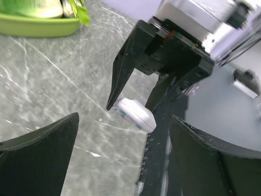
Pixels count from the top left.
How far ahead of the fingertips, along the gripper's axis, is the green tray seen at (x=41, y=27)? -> around 13.0 in
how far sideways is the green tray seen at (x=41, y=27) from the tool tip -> 9.2 in to the left
